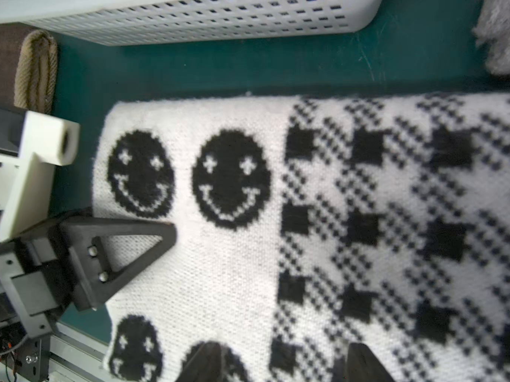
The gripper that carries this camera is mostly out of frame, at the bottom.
- Which way is the white perforated basket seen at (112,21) from the fingertips, left or right, and how far?
Options: left: 0.129 m | right: 0.129 m
- left: 0.129 m
- How far do you have to raise or lower the gripper, in its own frame, to point straight at the white perforated basket?
Options: down: 0.129 m | up: 0.129 m
- up: 0.129 m
- Would a 0.4 m advance of the TCP along its approach vector fall short of the white perforated basket?
Options: Yes | No
- No
